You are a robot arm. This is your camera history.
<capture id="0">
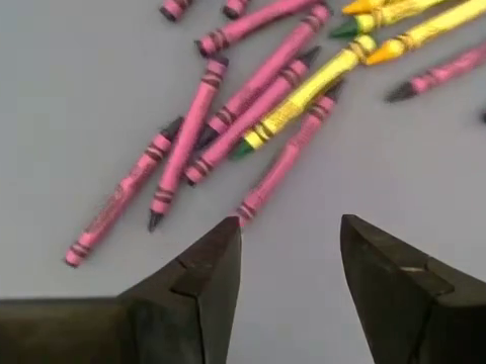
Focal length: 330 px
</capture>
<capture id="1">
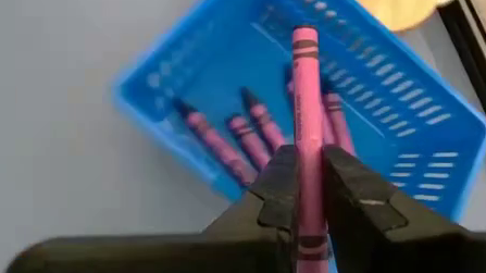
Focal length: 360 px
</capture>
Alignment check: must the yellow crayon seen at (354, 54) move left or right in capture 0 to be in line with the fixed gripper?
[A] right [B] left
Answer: [B]
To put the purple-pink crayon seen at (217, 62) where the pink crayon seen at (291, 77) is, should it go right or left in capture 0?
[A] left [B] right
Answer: [B]
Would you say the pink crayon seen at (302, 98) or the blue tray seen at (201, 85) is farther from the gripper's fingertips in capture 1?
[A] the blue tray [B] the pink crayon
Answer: [A]
